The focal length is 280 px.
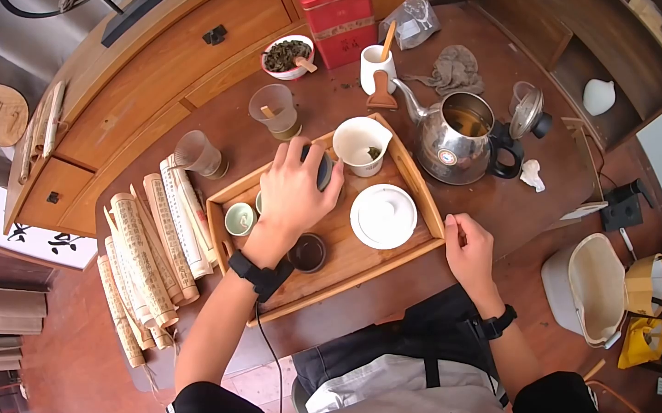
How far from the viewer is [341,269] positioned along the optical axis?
0.45 metres

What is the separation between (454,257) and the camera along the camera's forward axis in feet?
1.26

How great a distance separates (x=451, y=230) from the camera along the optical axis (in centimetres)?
39.2

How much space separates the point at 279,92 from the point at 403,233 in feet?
1.02

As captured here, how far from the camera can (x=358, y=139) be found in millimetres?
456

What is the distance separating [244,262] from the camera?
1.089 feet

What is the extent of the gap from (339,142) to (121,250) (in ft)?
1.58

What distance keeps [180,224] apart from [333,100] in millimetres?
395

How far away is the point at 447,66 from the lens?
18.46 inches

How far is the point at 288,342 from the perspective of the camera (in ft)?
1.47

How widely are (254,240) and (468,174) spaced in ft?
1.11

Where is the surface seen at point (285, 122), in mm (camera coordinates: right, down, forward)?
(-81, -154, 497)

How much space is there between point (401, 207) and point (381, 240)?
0.179ft

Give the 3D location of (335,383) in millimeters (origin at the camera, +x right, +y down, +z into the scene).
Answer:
(7, 337, 464)

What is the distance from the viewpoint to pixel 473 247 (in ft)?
1.20

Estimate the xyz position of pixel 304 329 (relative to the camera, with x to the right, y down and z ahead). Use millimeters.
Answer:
(-45, 208, 450)

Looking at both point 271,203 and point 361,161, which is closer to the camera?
point 271,203

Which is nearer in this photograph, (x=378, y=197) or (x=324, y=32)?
(x=378, y=197)

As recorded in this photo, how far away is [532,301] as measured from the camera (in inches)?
34.67

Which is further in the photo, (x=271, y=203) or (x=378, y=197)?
(x=378, y=197)

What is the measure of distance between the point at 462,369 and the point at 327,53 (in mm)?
651
